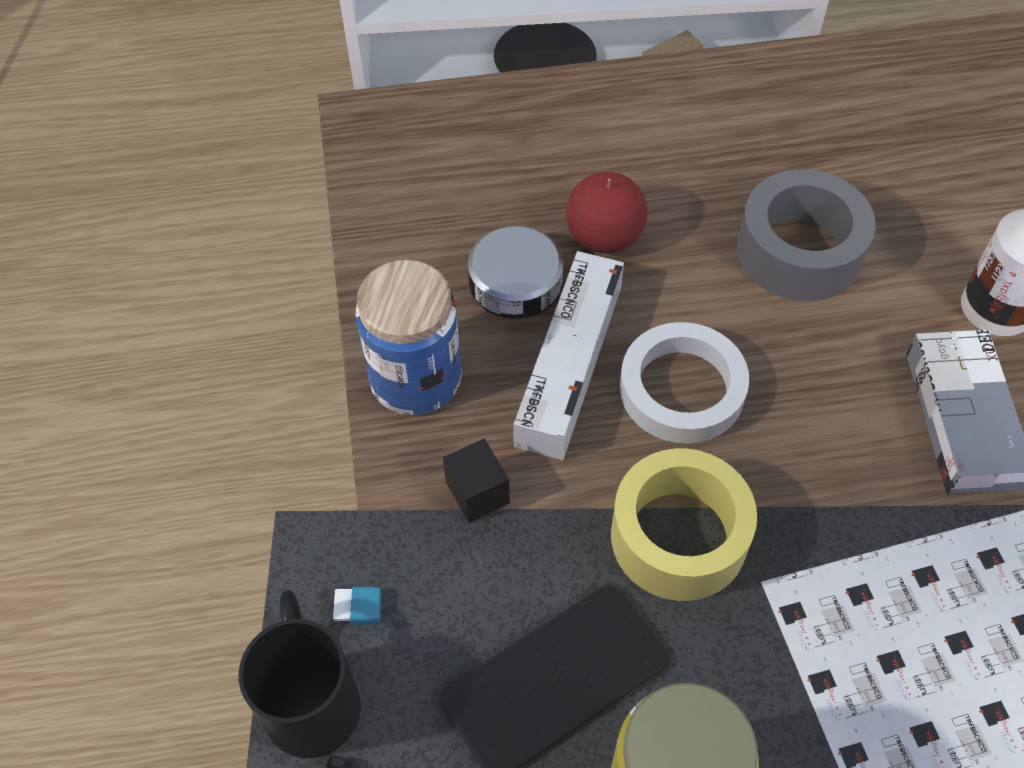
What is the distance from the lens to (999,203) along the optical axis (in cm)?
111.6

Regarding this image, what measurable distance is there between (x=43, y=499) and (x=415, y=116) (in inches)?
43.04

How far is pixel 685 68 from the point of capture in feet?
3.996

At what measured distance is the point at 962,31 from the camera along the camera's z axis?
4.081 ft

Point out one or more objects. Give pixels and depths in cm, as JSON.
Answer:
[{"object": "box", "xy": [568, 356], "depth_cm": 98.1}, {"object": "block", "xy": [476, 480], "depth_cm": 91.3}]

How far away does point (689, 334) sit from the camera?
1.010 meters

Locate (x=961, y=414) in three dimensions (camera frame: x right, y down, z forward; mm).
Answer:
(366, 25, 954)

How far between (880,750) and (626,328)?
406 mm

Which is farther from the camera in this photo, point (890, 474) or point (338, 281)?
point (338, 281)

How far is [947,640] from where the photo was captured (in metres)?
0.886

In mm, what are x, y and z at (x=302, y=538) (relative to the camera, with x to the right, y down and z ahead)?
(-167, 123, 937)

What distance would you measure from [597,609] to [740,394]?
8.74 inches

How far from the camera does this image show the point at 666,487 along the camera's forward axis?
37.08 inches

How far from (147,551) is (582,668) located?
118.2cm

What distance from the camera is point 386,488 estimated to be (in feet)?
3.150

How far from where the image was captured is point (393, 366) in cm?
92.9

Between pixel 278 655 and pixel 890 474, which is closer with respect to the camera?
pixel 278 655

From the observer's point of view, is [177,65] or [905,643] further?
[177,65]
